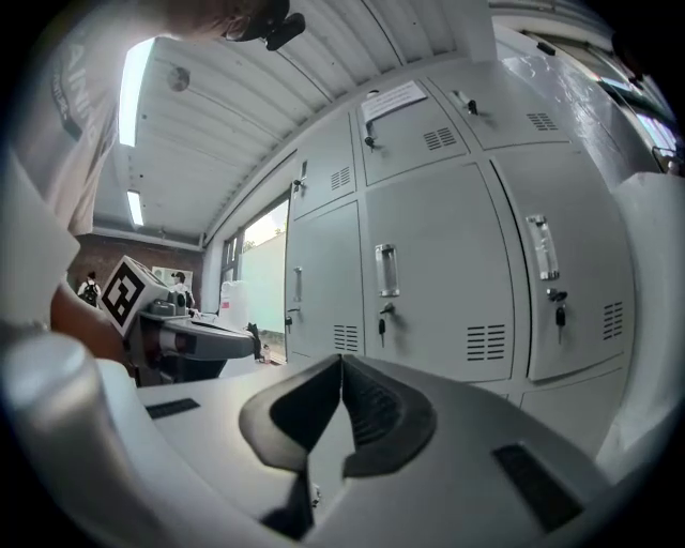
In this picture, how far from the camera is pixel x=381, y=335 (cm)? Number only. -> 32.1
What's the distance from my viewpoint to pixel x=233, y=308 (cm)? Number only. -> 124.7
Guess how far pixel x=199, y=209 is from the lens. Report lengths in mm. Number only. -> 2408
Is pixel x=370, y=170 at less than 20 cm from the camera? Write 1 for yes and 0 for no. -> 0
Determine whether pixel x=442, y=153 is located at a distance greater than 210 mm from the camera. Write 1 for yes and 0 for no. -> 1
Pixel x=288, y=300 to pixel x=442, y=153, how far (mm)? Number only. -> 590
